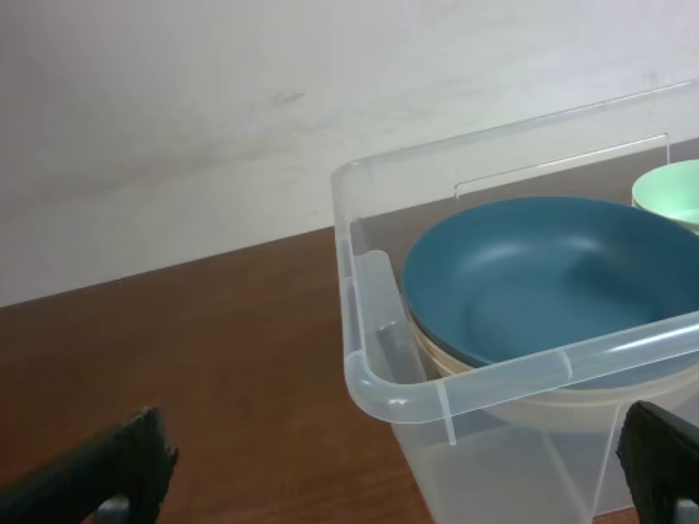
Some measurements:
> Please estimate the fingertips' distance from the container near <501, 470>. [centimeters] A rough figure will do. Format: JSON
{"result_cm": 14}
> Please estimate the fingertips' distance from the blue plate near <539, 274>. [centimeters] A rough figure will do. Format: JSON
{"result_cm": 30}
